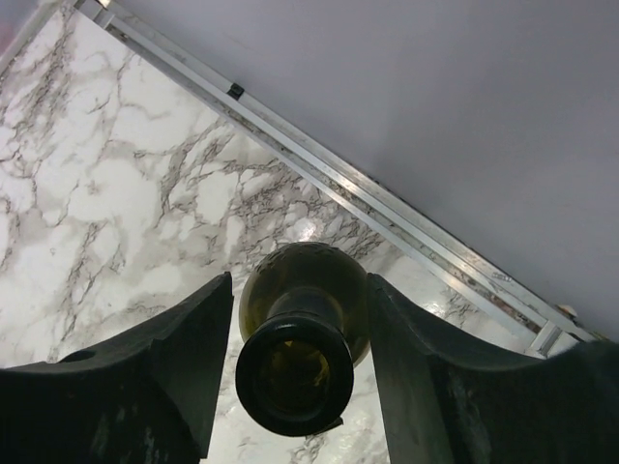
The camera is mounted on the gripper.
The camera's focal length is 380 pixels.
### Check which of the spot at (565, 49) and the metal rail located at (387, 203) is farther from the camera.
the metal rail located at (387, 203)

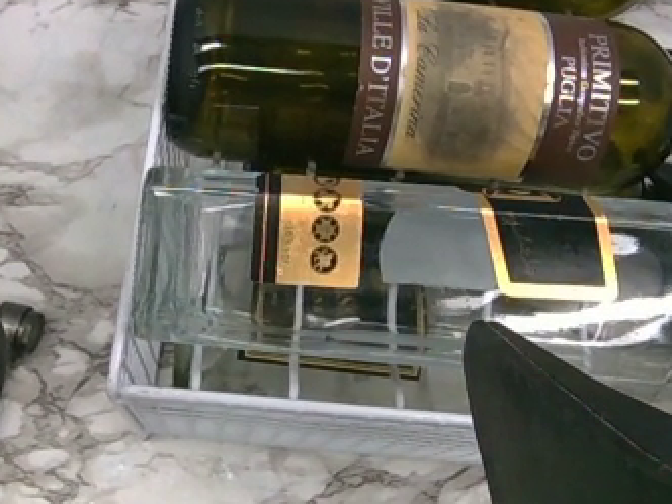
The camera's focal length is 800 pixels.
### Check which of the spot at (345, 478) and the wine bottle located at (424, 274) is farther from the camera.
the spot at (345, 478)

